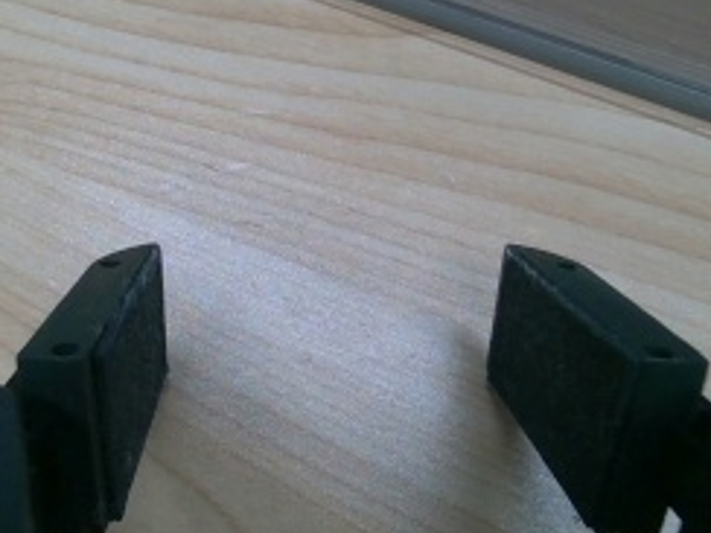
From the point at (275,316), how far is the point at (13,71)? (in meters) Roughly is fine. Just about 0.08 m.
What distance is the point at (275,316) from the camera at? (in meters) Roughly is fine. The depth is 0.11 m.
I'd like the distance from the camera to the point at (342,179). (in meters) Roughly is fine. About 0.13 m from the camera.
How much distance separates the camera from the point at (243,368)? (in meters) Roughly is fine. Looks like 0.11 m.
Tell me the distance between the camera and the point at (426,211). (in meters) Roughly is fine. About 0.13 m.
depth from camera for the point at (141,24)
(in meters) Roughly is fine. It's roughly 0.14 m from the lens.
how far away is the point at (228,65) from the camera in this shot
(in meters) Roughly is fine. Roughly 0.14 m from the viewpoint.
Please tell me the depth of the point at (13,71) as seen from the camera. (in meters) Roughly is fine. Approximately 0.13 m.
